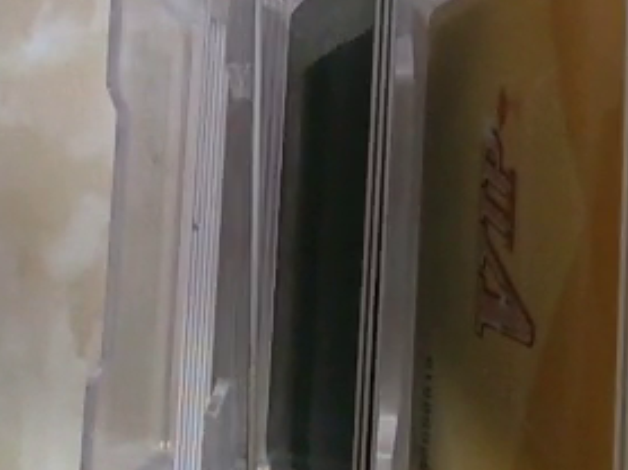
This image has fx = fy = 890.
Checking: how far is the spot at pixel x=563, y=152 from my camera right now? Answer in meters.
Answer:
0.104
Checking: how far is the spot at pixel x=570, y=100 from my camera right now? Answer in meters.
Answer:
0.103
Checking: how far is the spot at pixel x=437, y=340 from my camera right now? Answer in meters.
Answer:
0.132
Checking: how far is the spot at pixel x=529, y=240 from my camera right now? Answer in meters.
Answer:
0.110
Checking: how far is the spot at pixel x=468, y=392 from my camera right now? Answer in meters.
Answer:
0.122
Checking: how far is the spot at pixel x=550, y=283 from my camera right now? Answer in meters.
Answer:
0.105
